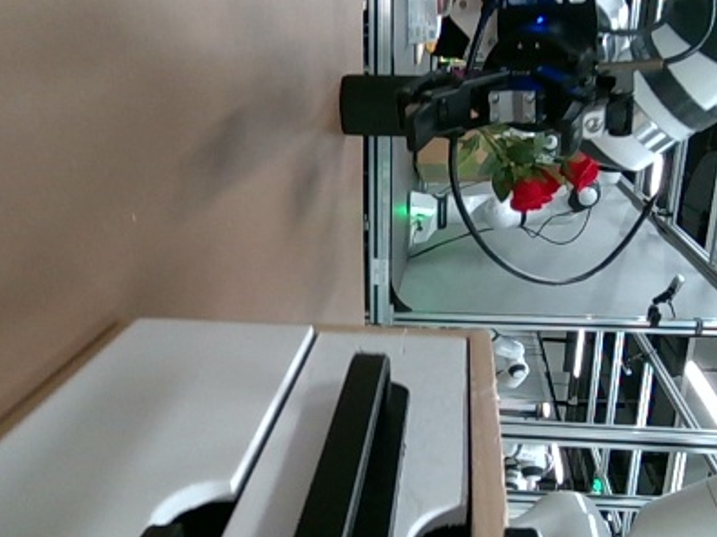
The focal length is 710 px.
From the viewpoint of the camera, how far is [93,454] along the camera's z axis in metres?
0.267

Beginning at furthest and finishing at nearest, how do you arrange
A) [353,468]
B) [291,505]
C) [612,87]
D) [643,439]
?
[643,439], [612,87], [291,505], [353,468]

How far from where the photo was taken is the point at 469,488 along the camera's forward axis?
250mm

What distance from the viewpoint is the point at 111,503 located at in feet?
0.783

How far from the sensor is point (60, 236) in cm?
34.1

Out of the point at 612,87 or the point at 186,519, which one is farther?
the point at 612,87

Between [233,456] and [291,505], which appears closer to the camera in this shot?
[291,505]

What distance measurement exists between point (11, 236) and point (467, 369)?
212 millimetres

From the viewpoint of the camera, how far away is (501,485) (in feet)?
0.817

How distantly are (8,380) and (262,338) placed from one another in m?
0.118

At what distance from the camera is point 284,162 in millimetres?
772

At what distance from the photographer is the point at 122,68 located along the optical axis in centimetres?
39.9

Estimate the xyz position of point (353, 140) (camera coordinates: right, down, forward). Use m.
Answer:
(-0.009, -0.232, 1.290)

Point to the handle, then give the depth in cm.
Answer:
[331, 534], 17.5 cm

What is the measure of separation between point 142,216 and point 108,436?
0.595ft

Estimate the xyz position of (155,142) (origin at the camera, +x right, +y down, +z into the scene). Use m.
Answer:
(-0.126, -0.078, 0.445)

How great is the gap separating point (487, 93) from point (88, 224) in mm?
299

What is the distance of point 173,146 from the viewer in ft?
1.543
